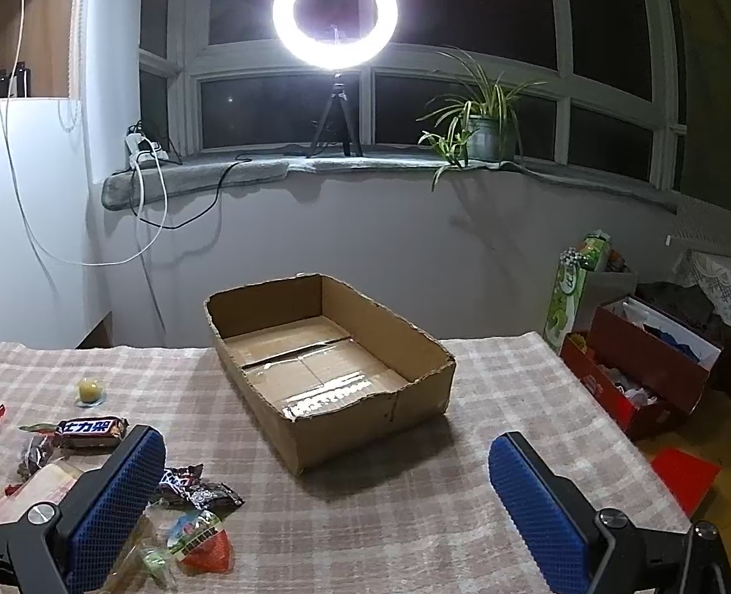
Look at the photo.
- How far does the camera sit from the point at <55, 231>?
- About 57.5 cm from the camera.
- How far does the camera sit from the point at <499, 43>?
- About 134.0 cm from the camera.
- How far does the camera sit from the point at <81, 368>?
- About 38.1 cm from the camera.
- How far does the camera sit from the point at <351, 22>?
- About 70.4 cm from the camera.
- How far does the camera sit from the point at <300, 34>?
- About 69.1 cm from the camera.
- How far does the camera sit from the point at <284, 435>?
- About 26.5 cm from the camera.
